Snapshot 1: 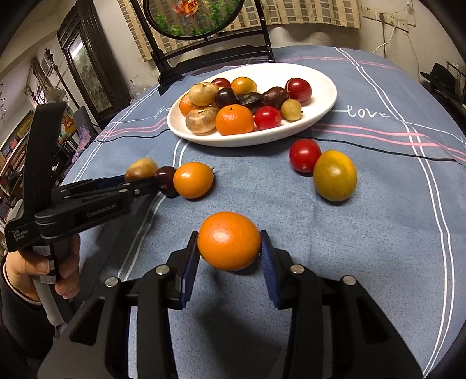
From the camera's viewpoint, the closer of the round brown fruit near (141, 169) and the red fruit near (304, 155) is the red fruit.
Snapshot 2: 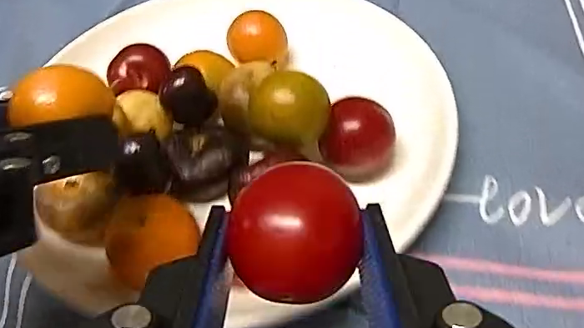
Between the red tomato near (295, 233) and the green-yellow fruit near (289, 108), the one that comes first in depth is the red tomato.
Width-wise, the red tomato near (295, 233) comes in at 2.9 cm.
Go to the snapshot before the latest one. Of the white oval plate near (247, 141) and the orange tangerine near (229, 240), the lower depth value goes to the orange tangerine.
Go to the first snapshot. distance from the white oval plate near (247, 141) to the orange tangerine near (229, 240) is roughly 10.7 cm
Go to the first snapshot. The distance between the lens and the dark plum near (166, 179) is 17.3 cm.
